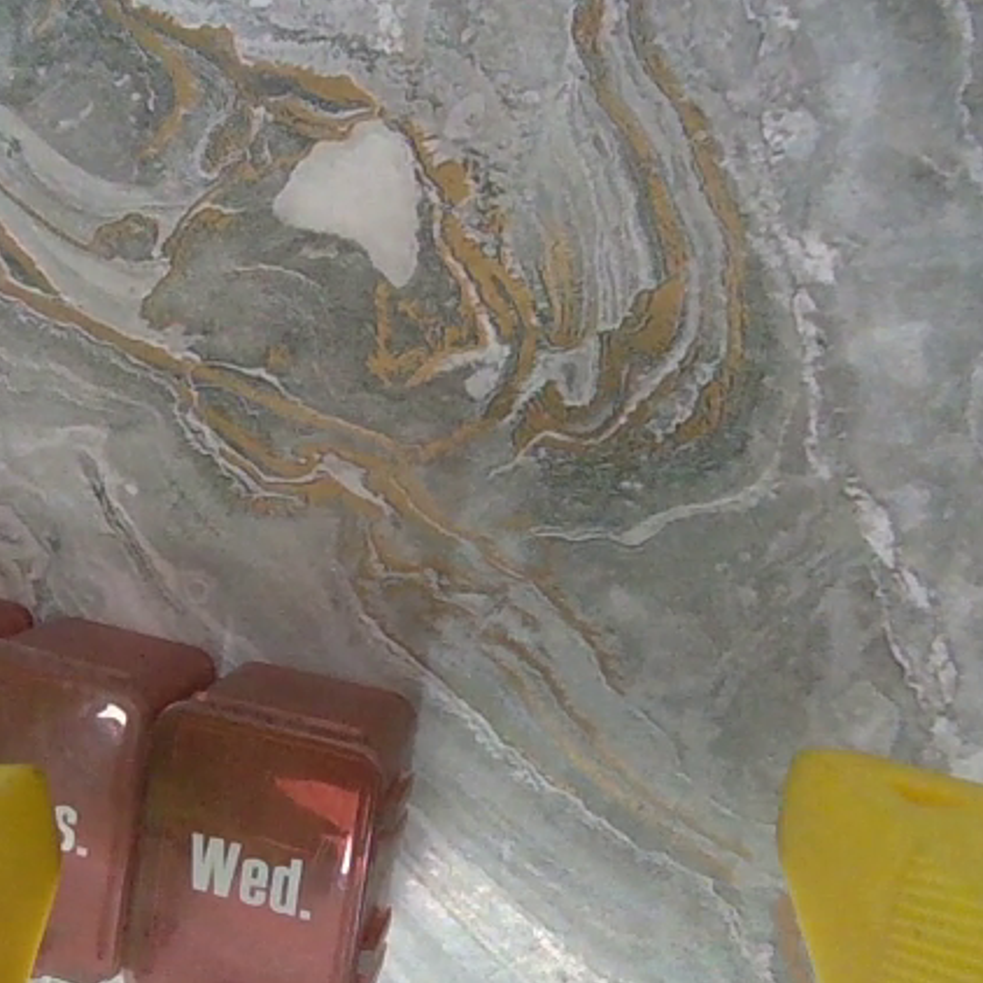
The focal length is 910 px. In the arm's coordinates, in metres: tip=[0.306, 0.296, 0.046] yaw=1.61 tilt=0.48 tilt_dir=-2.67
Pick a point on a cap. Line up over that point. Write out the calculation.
Cap: pixel (66, 699)
Spot straight below the gripper: (463, 720)
Gap right in the picture ~ -0.045 m
Gap up in the picture ~ 0.007 m
Picture right, in the arm's axes = (cos(yaw), sin(yaw)) = (cos(1.61), sin(1.61)) = (-0.039, 0.999)
Picture up, in the arm's axes = (-sin(yaw), cos(yaw)) = (-0.999, -0.039)
Move = gap right * picture right + gap up * picture up = -0.045 * (-0.039, 0.999) + 0.007 * (-0.999, -0.039) = (-0.005, -0.045) m
Goal = tip + move = (0.306, 0.296) + (-0.005, -0.045) = (0.301, 0.251) m
Length of the move = sqrt((-0.005)**2 + (-0.045)**2) = 0.045 m
Lined up to begin with (within 0.02 m)? 0.045 >= 0.02, so no
